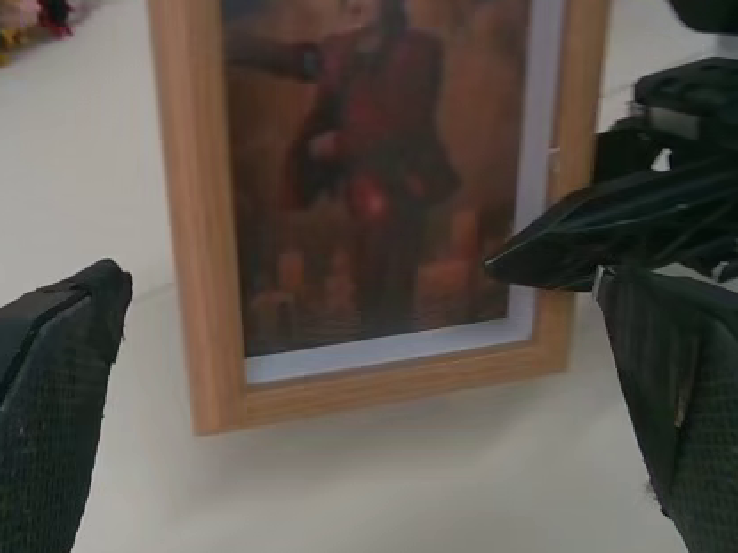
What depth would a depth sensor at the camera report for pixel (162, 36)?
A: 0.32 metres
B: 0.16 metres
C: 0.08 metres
B
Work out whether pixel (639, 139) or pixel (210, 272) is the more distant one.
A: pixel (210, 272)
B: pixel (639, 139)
B
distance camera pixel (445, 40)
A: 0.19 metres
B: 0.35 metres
A
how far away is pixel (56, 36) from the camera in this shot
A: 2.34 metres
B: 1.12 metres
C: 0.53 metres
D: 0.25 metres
C
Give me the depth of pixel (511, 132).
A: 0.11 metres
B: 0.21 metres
B
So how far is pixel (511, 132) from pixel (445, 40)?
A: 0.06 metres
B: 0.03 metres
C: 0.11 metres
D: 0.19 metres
B
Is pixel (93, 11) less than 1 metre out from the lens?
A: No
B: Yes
B
